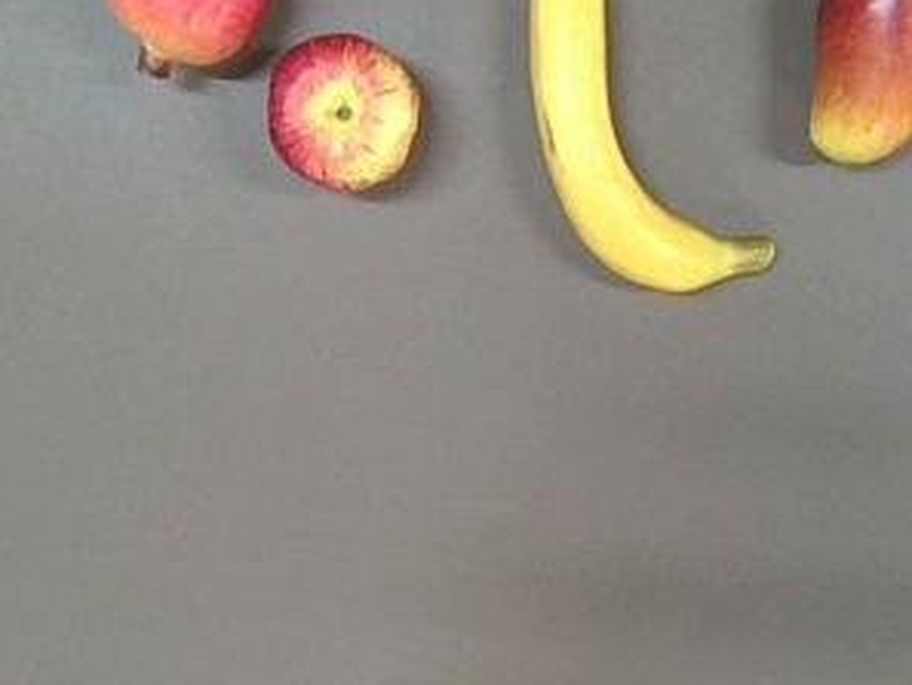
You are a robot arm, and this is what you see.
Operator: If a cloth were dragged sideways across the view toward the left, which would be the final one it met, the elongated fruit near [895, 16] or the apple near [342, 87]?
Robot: the apple
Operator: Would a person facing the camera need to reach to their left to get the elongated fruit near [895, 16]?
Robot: yes
